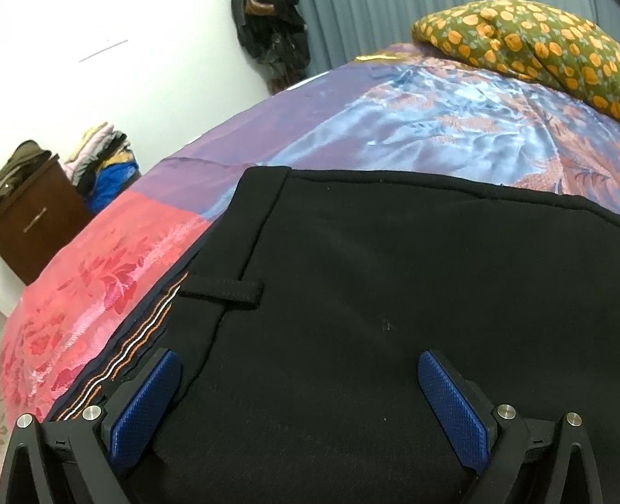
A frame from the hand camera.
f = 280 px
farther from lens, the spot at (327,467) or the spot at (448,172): spot at (448,172)
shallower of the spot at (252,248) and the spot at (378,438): spot at (378,438)
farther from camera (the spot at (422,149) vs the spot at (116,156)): spot at (116,156)
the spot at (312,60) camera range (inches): 75.4
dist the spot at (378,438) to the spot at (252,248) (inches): 4.3
